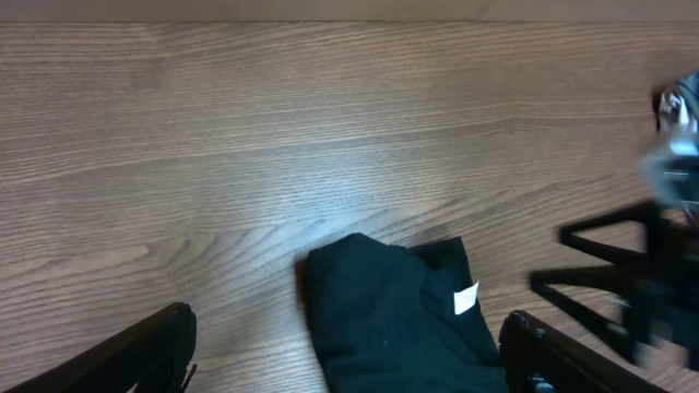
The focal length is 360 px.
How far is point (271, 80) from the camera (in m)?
0.429
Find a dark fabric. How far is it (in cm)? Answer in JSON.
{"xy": [394, 343], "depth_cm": 33.1}
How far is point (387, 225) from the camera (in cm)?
43.1
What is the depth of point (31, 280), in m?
0.333
